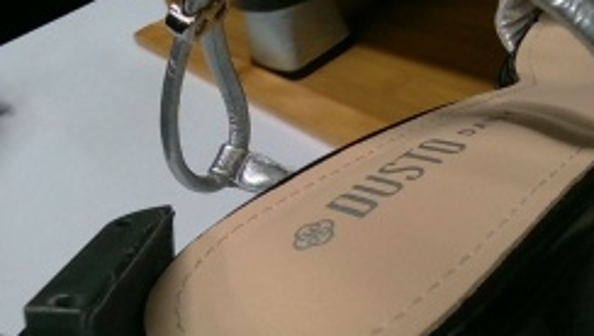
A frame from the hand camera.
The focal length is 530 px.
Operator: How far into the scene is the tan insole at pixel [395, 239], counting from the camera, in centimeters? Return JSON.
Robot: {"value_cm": 7.7}
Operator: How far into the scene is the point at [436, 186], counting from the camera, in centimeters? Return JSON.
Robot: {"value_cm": 8.6}
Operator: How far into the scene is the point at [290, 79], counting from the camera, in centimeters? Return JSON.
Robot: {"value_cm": 30.8}
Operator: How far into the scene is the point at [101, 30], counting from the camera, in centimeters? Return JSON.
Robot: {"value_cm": 47.0}
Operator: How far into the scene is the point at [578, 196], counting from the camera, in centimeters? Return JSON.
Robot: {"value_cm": 7.8}
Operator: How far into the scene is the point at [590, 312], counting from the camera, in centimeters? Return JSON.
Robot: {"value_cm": 7.7}
